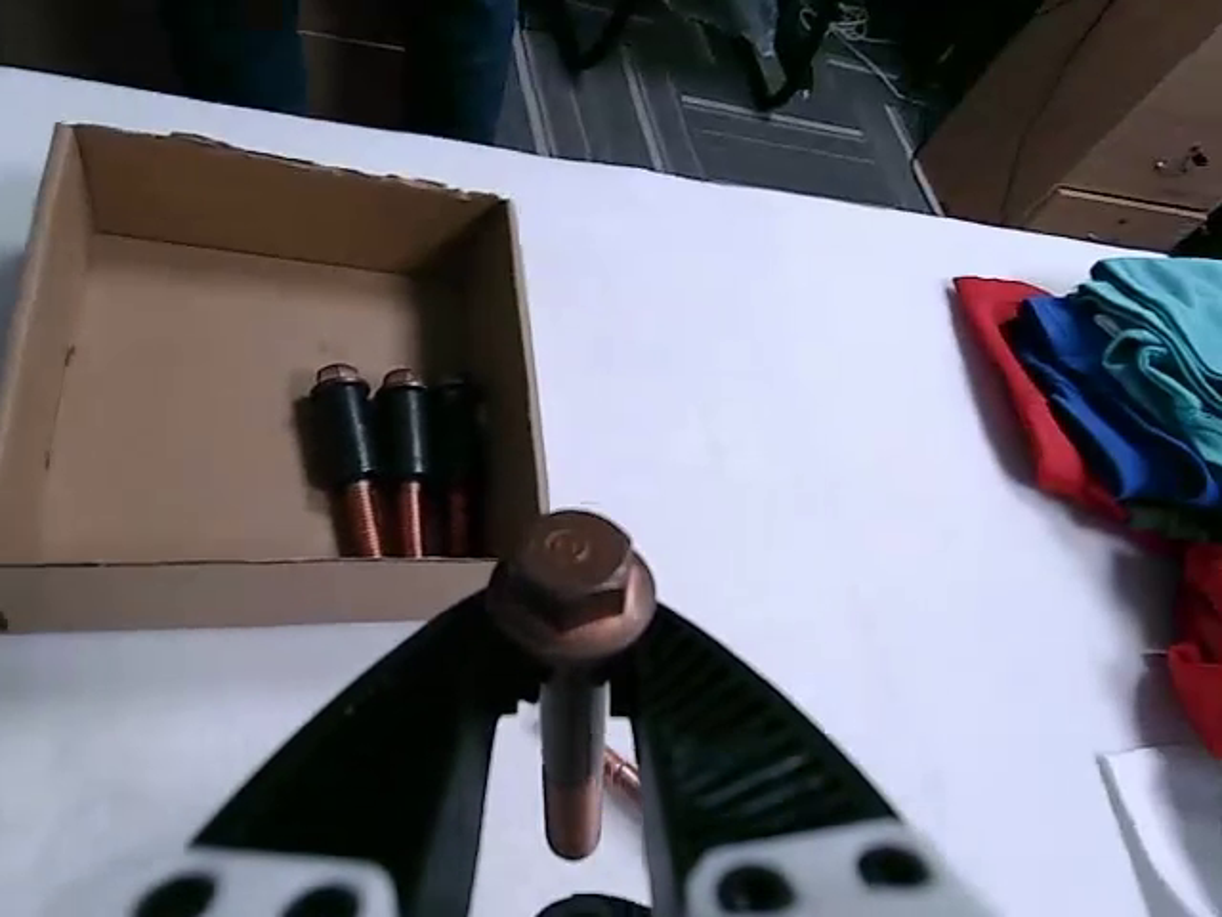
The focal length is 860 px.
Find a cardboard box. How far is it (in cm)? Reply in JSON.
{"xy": [201, 272], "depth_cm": 34.2}
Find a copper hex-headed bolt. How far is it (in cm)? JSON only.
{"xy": [340, 392], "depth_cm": 31.7}
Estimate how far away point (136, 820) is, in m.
0.247
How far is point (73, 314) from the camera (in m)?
0.308
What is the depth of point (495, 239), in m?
0.355
